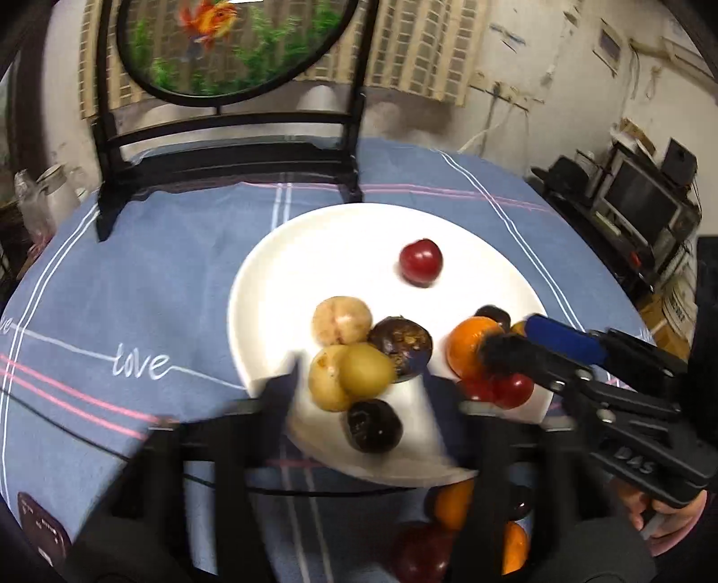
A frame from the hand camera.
Q: Could you tell me how far apart the point at (373, 502) and the blue striped tablecloth at (135, 292) really are?
A: 0.247 m
Q: Determine whether the blue striped tablecloth at (135, 292) is located at a distance greater than 0.3 m from the camera. Return a boolean.
A: false
Q: need distance the lone red fruit at (421, 261) to the white plate at (323, 238)
A: 0.089 m
Q: What's the camera depth reading for the point at (332, 478)?
A: 0.126 m
